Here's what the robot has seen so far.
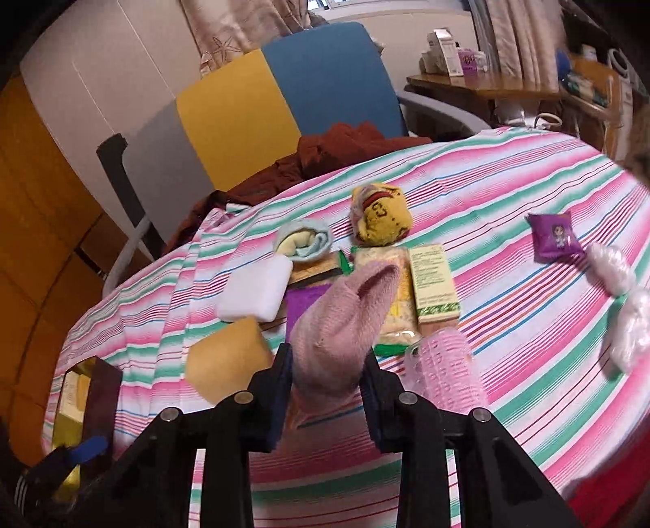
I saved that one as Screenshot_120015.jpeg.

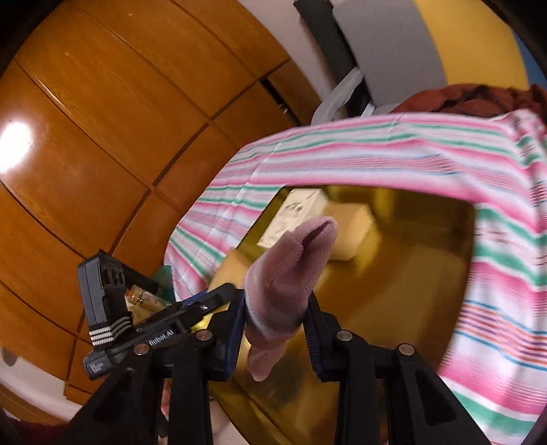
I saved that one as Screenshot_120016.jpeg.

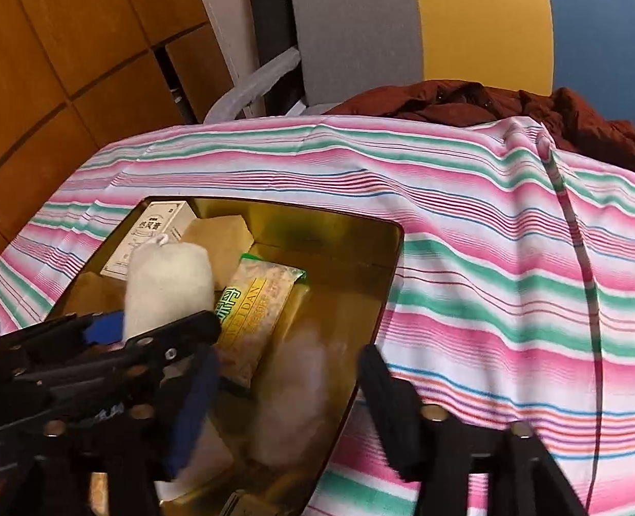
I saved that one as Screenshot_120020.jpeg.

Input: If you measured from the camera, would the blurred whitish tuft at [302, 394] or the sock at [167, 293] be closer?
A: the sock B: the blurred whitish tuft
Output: A
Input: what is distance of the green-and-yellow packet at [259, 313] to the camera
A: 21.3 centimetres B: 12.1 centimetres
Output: A
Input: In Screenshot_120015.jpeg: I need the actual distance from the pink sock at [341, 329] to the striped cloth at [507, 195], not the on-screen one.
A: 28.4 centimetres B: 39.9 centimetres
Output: A
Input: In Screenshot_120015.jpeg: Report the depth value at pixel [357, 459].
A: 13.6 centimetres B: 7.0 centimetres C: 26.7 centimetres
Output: A
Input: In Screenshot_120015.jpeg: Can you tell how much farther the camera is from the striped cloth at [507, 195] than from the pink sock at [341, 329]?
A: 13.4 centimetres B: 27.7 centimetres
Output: A
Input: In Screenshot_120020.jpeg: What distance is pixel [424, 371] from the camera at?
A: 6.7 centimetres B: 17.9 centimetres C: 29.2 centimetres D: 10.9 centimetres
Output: B
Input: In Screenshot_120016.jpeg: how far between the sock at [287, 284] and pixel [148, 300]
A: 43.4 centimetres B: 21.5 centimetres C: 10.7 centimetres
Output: A
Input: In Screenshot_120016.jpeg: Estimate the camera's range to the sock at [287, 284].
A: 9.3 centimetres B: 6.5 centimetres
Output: A
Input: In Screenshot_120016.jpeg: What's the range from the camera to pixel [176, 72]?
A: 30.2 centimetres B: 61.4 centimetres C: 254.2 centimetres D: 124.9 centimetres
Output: B
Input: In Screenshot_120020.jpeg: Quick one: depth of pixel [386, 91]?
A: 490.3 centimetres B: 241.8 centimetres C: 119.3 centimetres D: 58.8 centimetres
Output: D
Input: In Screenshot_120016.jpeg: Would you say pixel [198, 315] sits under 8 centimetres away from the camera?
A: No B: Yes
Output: A
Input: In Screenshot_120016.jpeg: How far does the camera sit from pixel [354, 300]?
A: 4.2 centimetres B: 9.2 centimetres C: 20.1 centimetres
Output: C
